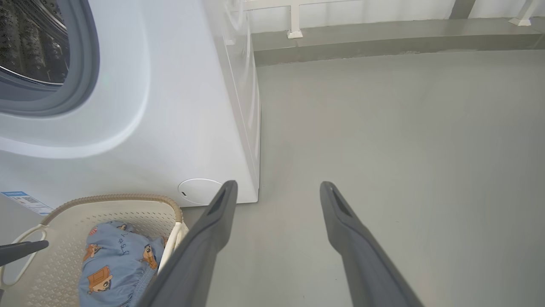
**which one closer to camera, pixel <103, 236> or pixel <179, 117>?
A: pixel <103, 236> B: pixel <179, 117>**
B: pixel <179, 117>

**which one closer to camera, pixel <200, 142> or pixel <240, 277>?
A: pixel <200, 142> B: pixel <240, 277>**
A: pixel <200, 142>

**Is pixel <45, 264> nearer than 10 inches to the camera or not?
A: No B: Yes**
A: No

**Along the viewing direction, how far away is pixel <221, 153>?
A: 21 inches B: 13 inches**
B: 13 inches

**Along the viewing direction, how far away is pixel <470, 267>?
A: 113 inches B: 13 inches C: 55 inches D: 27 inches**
B: 13 inches

